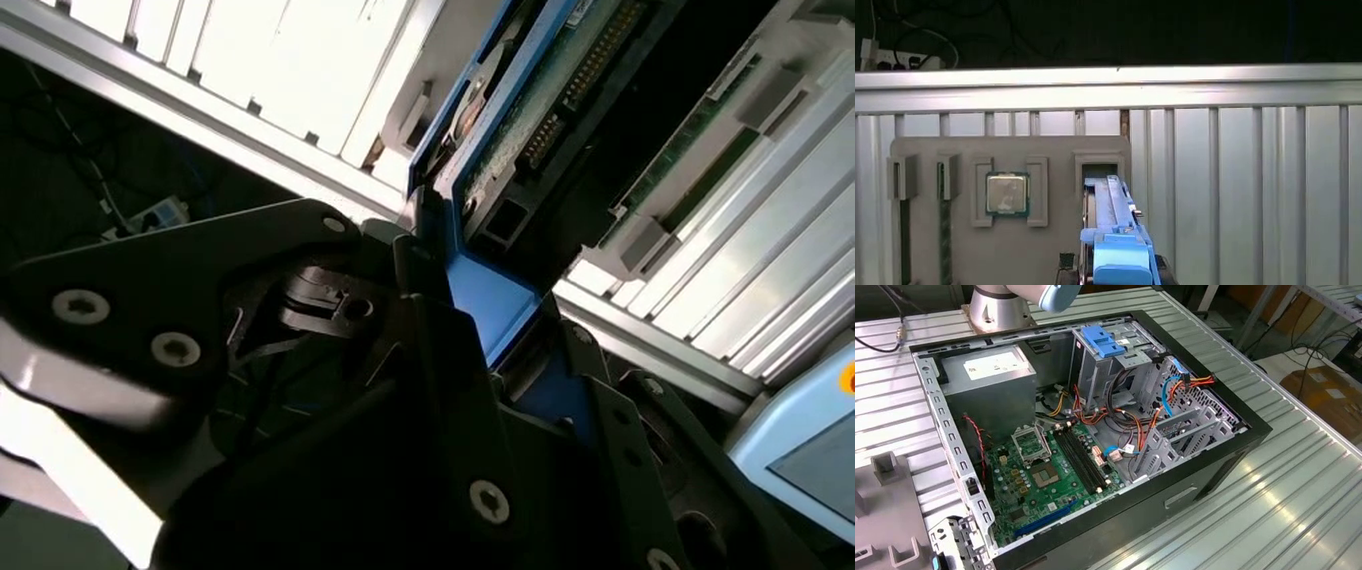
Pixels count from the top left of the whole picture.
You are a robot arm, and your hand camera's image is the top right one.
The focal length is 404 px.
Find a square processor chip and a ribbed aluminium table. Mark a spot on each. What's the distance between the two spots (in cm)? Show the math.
Square processor chip: pixel (1007, 194), depth ≈ 33.7 cm
Ribbed aluminium table: pixel (1274, 203), depth ≈ 36.5 cm
Gap in the image plane ≈ 23.8 cm
Depth gap = 36.5 - 33.7 = 2.8 cm
Total distance = sqrt(gap in the image plane^2 + depth gap^2) = sqrt(23.8^2 + 2.8^2) = 24.0 cm
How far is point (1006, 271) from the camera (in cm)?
35.0
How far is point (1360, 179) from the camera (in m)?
0.367
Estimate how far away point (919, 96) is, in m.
0.355
